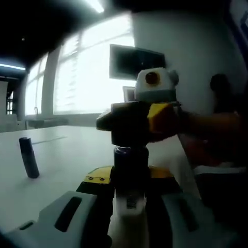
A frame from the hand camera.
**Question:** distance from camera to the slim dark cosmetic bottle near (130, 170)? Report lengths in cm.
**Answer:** 8.8

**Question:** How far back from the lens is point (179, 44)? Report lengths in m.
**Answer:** 0.943

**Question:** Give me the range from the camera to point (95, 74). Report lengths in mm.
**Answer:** 1470

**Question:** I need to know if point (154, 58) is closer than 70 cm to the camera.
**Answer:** Nope

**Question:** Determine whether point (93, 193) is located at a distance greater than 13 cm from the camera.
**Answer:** Nope

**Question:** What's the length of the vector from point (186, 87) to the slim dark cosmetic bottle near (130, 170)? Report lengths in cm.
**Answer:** 121.4

